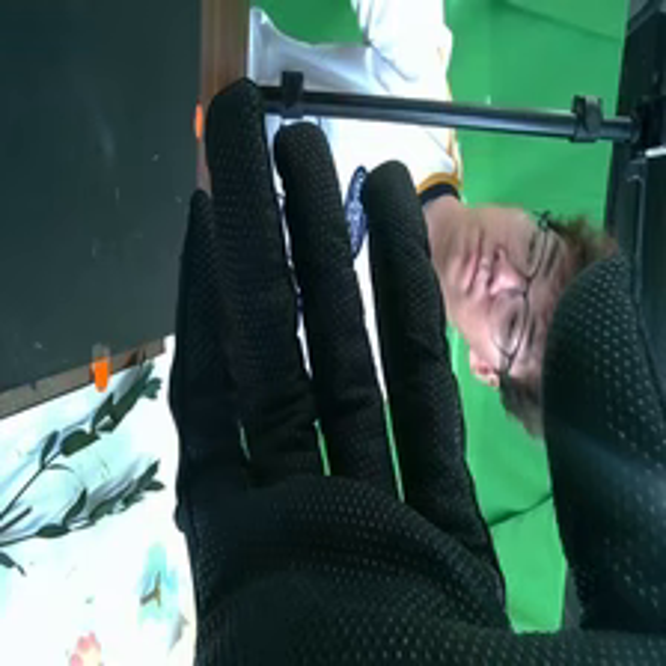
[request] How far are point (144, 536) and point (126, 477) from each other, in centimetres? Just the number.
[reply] 3.8
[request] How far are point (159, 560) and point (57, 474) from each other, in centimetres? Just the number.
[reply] 11.1
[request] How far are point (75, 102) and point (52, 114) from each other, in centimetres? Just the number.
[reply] 1.5
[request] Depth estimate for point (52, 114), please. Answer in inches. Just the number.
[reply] 6.8
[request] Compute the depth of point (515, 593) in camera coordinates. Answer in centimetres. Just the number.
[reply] 117.7
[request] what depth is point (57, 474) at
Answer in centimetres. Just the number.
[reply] 18.5
